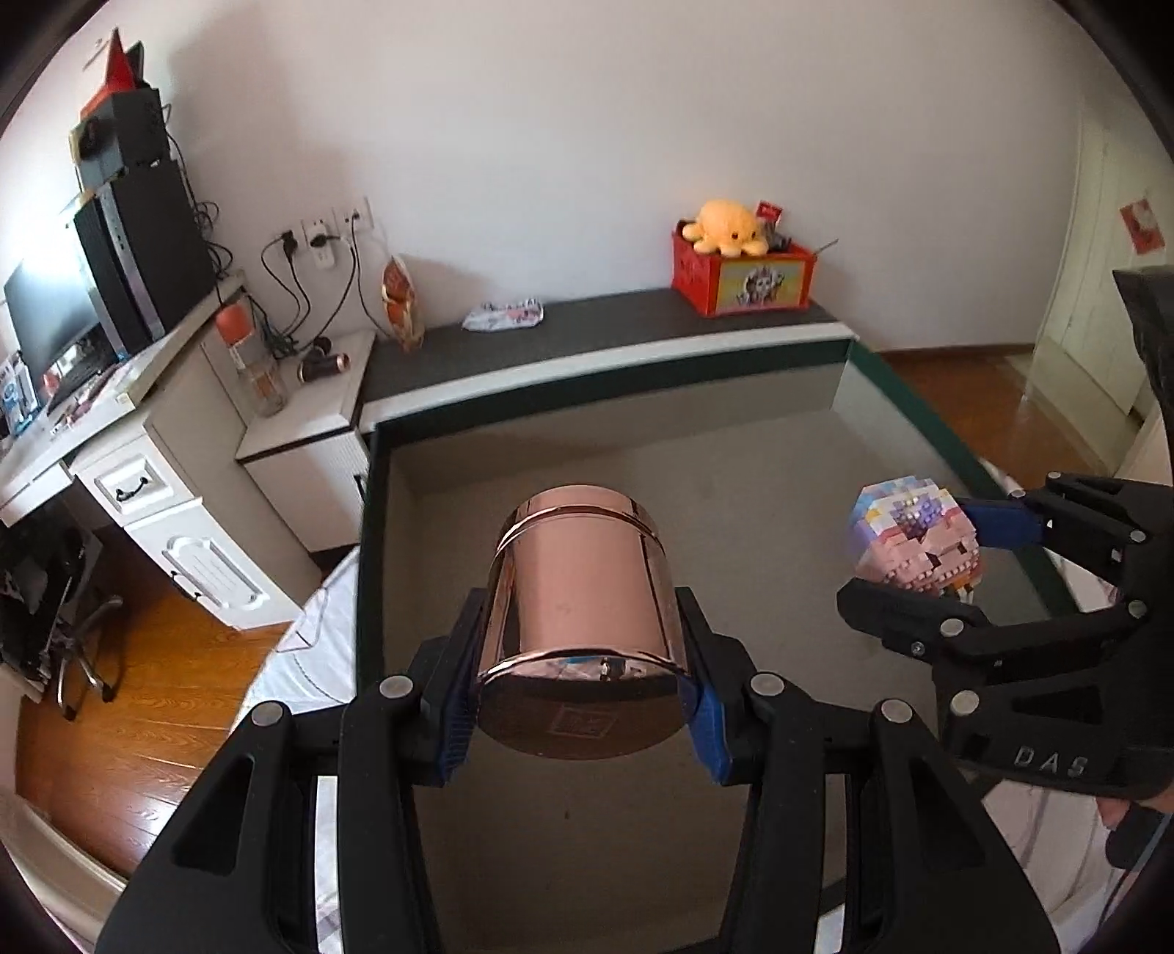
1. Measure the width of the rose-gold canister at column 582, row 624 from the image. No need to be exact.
roughly 4 cm
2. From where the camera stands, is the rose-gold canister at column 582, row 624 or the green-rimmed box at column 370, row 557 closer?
the rose-gold canister
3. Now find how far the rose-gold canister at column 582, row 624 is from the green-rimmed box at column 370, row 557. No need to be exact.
roughly 11 cm
